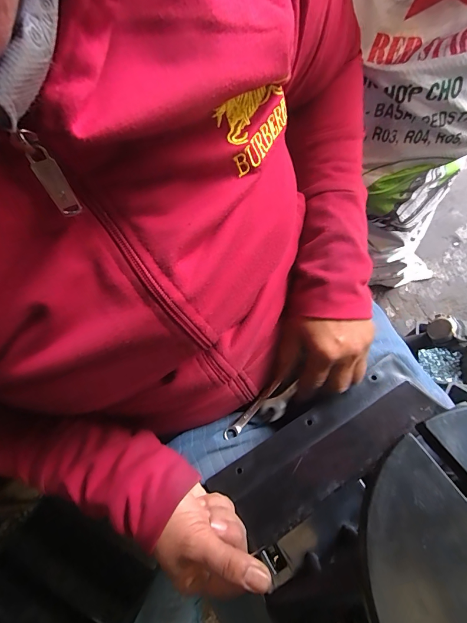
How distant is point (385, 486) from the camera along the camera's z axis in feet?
0.432

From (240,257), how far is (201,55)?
0.104m

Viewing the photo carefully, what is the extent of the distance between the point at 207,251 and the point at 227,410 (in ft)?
0.698

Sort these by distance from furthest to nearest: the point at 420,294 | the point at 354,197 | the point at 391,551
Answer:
the point at 420,294 → the point at 354,197 → the point at 391,551

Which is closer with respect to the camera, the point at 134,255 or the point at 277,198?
the point at 134,255

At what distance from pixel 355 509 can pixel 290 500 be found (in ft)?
0.240

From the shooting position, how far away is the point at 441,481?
129 millimetres

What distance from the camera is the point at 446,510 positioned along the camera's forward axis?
0.410 ft

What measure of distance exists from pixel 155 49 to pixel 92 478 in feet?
0.945

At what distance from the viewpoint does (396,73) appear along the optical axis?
1.208 ft

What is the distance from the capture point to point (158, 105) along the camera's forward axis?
5.45 inches

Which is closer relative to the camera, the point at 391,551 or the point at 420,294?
the point at 391,551

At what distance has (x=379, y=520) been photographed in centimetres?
12.6

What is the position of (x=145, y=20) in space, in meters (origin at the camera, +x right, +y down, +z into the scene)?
(-0.036, -0.119, 0.136)

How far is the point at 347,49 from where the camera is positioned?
0.307 m

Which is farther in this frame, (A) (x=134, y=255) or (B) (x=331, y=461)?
(B) (x=331, y=461)

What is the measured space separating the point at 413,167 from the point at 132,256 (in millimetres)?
476

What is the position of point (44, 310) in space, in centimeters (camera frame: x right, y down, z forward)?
(-9.6, -0.1, 16.9)

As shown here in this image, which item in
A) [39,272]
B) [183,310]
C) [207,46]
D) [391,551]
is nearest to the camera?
[391,551]

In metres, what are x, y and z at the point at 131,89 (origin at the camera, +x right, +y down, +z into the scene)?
(-0.042, -0.091, 0.136)

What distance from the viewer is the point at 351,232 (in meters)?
0.314

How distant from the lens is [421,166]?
486mm

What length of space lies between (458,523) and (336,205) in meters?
0.260
